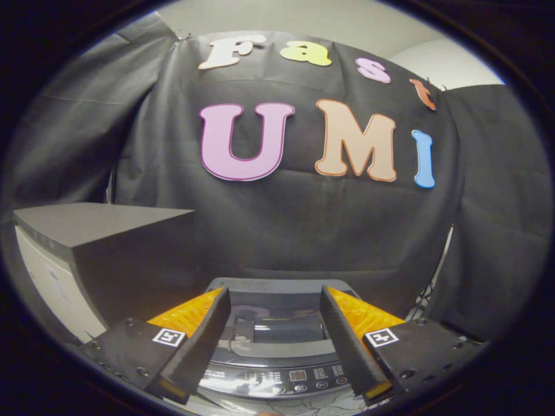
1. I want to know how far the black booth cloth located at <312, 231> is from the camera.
0.612 m
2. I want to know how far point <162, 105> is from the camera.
0.511 m
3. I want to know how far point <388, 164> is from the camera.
0.584 m
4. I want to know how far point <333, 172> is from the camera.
0.564 m
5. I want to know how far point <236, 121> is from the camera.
0.549 m
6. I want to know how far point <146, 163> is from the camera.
0.529 m
